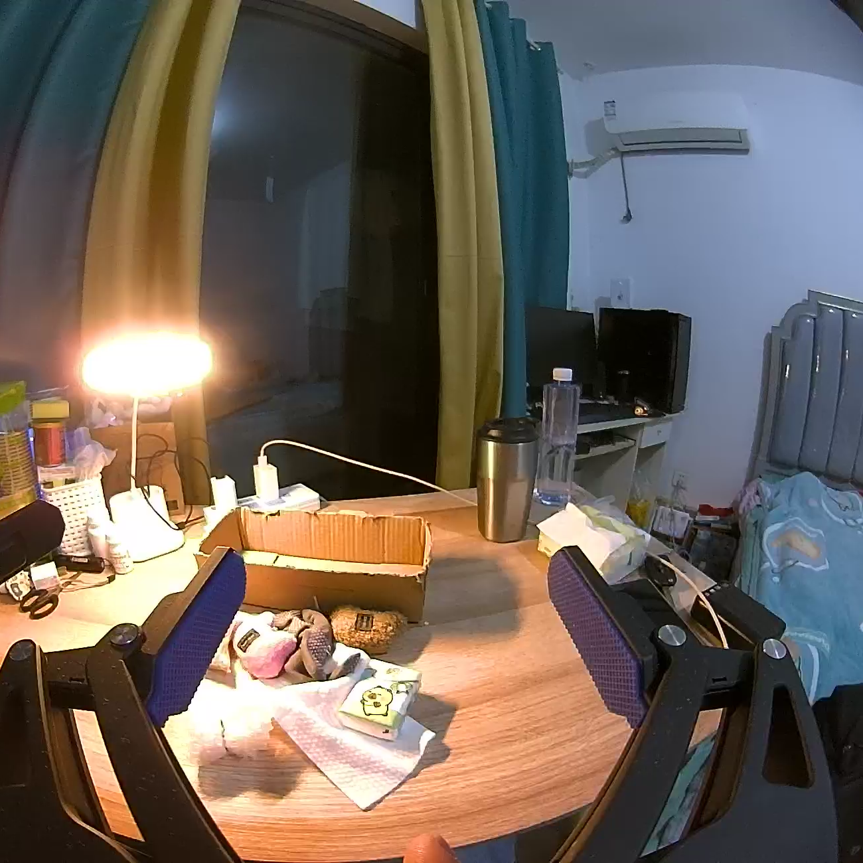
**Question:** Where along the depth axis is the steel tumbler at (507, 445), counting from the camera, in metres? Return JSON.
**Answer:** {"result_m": 0.515}

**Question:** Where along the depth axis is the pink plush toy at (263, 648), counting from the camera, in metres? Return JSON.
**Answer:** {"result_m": 0.315}

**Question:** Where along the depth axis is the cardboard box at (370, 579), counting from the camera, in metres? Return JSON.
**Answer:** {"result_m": 0.380}

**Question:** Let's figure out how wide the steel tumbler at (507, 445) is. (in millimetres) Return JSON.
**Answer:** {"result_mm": 78}

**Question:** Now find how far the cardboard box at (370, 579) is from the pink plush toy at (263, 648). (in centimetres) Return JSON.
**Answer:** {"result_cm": 12.4}

